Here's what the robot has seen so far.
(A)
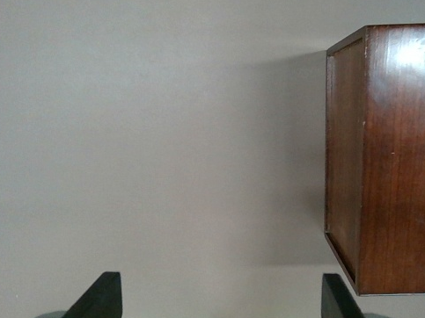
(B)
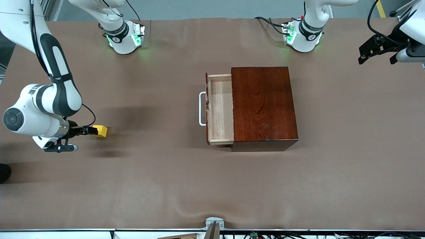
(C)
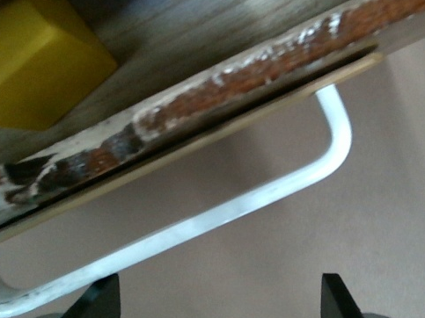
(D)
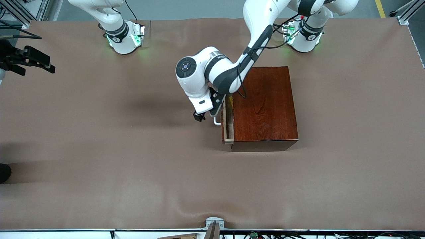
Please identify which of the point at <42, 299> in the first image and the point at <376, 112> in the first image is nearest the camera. the point at <376, 112> in the first image
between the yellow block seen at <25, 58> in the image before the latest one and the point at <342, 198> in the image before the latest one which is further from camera the point at <342, 198> in the image before the latest one
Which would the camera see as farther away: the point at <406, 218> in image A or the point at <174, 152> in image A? the point at <174, 152> in image A
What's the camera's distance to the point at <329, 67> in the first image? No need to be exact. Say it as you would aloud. twenty-three inches
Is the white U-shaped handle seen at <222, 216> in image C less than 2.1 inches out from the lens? no
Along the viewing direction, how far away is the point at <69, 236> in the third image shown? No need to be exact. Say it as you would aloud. twelve inches
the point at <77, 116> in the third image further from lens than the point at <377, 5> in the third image yes
